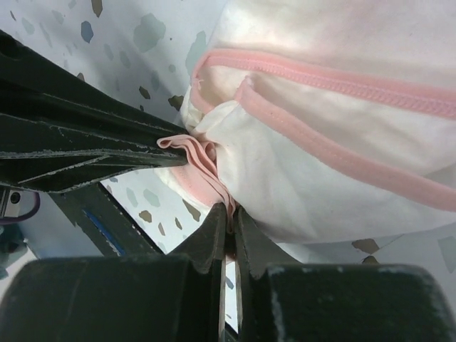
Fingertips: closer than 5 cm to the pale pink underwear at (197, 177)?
Yes
